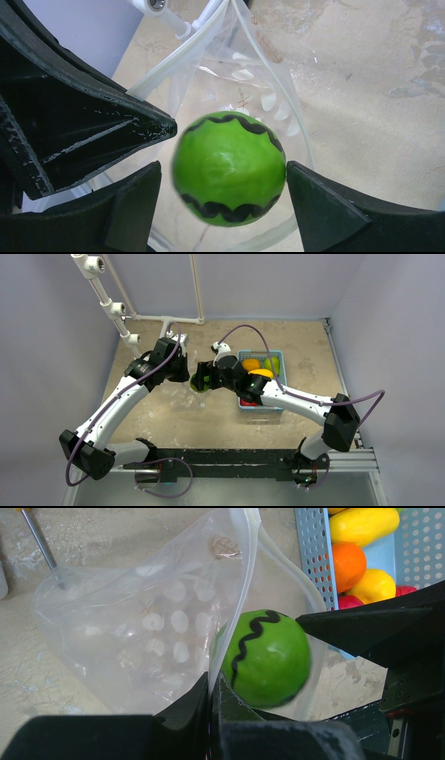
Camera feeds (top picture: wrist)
Distance from the end of the fingers to the dark-striped green toy fruit at x=229, y=166, please.
About 0.9 in
